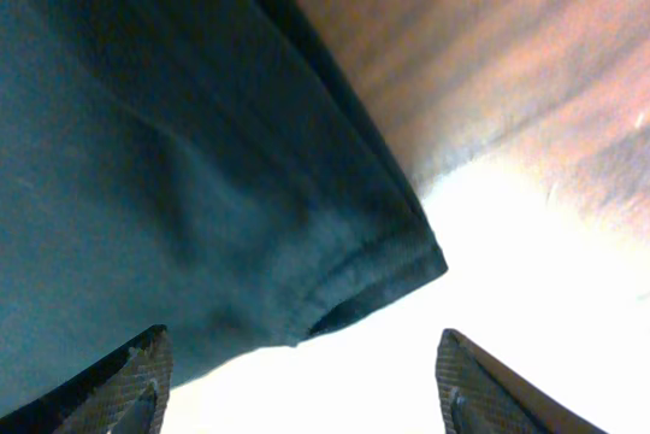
In the direction the fingers point, how far is the cloth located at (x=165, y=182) ahead of the jaws?
About 2.6 cm, forward only.
What lateral and vertical jog brings the TCP onto the line toward the cloth?
3.7 cm to the left and 3.6 cm up should do it.
